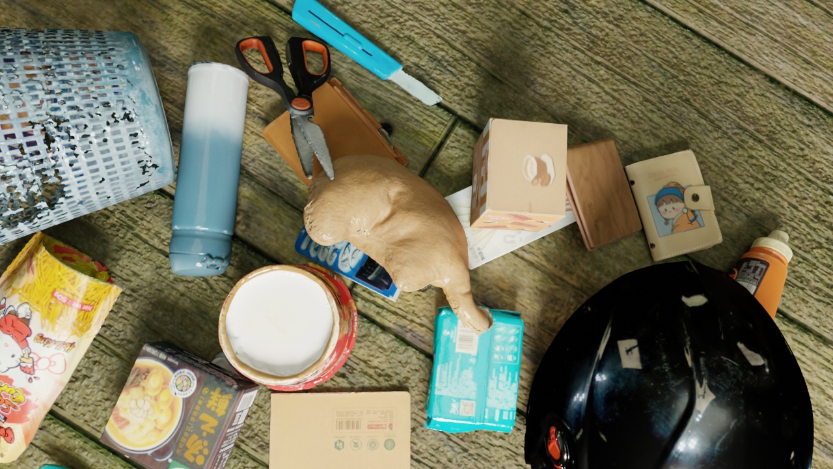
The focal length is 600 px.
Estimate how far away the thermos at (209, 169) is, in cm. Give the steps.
Edge pixels: (217, 62), (197, 275)
True size across the line of sight ≈ 22.5 cm
Apparent size = √((217 - 197)² + (275 - 62)²) = 214 px
Distance from the camera = focal length × true size / apparent size = 600 × 22.5 / 214 = 63.1 cm
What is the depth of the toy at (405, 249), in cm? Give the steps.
Edge pixels: (303, 213), (491, 319)
True size across the line of sight ≈ 21.5 cm
Apparent size = √((491 - 303)² + (319 - 213)²) = 216 px
Distance from the camera = focal length × true size / apparent size = 600 × 21.5 / 216 = 59.7 cm
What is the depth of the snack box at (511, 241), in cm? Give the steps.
Edge pixels: (468, 259), (573, 212)
True size across the line of sight ≈ 12.8 cm
Apparent size = √((573 - 468)² + (259 - 212)²) = 115 px
Distance from the camera = focal length × true size / apparent size = 600 × 12.8 / 115 = 66.8 cm
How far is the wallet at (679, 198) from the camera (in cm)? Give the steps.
Edge pixels: (660, 156), (690, 253)
True size across the line of sight ≈ 11.6 cm
Apparent size = √((690 - 660)² + (253 - 156)²) = 102 px
Distance from the camera = focal length × true size / apparent size = 600 × 11.6 / 102 = 68.2 cm
